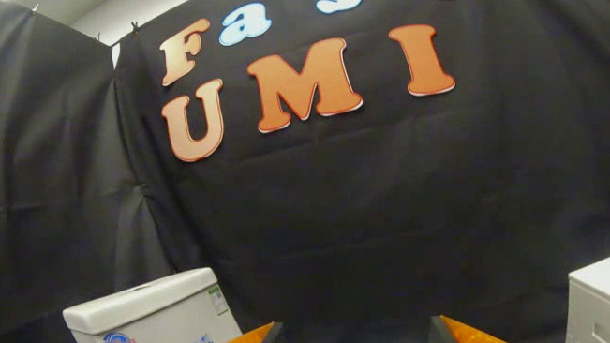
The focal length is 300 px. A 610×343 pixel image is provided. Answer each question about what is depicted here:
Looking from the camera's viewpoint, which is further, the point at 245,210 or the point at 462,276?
the point at 245,210

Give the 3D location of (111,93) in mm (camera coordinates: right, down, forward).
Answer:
(-1285, -603, 1585)

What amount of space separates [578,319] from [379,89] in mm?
1110

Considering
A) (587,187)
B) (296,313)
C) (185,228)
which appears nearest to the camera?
(587,187)

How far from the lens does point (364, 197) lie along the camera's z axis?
3.799 feet

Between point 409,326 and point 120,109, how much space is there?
2.08 m

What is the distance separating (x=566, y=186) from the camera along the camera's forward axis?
2.928 feet

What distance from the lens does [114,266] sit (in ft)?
3.79

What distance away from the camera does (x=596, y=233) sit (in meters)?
0.82

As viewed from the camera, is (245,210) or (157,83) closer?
(245,210)

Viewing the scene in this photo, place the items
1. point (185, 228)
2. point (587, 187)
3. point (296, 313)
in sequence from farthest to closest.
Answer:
point (185, 228), point (296, 313), point (587, 187)

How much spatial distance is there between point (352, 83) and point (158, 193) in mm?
1146

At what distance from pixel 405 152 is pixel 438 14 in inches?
30.46

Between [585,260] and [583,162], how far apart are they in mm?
516

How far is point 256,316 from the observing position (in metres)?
1.35

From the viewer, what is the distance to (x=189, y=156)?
1419mm

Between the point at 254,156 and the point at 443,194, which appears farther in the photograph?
the point at 254,156

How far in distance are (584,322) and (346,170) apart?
1.00m

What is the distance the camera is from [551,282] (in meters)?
0.89

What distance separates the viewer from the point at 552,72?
916 millimetres

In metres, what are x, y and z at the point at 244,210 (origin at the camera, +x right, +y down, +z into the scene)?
(-0.275, 0.193, 1.320)

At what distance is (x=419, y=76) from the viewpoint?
3.638 ft

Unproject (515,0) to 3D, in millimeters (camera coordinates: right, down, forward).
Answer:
(958, -1022, 960)
